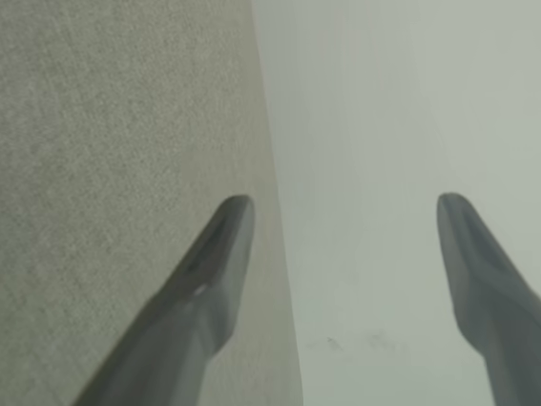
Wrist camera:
What's the range from the camera to pixel column 431, row 301 in centimeters? A rough figure will do. Digits only.
Answer:
85
Is pixel column 474, row 121 out past 97 cm from the camera?
Answer:
No.
Need depth of pixel column 507, row 166 from the camera. (Unit: centimeters) A rough figure will do. Digits only.
Answer:
65
Pixel column 512, row 227 further away than pixel column 513, row 392?
Answer:
Yes.
What is the depth value of pixel column 257, row 181 in centimeters? A rough figure will do. Digits only.
Answer:
37
How far is pixel column 392, row 117 from me, looking through this camera in centimeters? A rough figure will do. Digits only.
Answer:
65
I'm wondering how far pixel column 474, row 121 is from pixel column 392, row 117. (Unit: centimeters) A rough figure will do. Digits only.
Answer:
12
